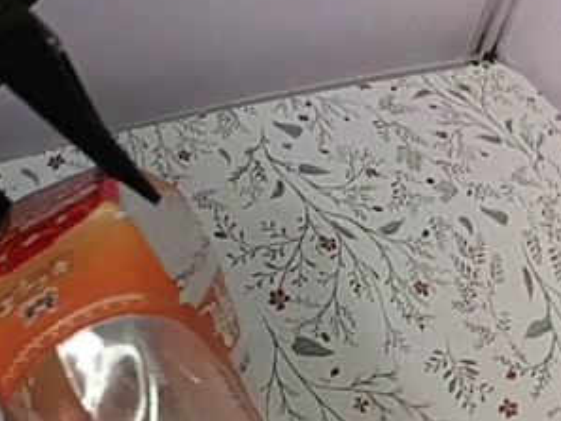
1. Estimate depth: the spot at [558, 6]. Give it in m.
Around 0.736 m.
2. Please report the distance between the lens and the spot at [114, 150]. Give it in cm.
Around 19.5 cm.
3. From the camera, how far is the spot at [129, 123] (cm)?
Around 68.9 cm.
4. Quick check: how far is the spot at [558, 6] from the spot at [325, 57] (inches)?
Around 12.0 in.
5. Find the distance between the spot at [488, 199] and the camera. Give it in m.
Around 0.632 m.
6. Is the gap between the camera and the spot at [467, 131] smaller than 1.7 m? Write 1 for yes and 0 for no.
1
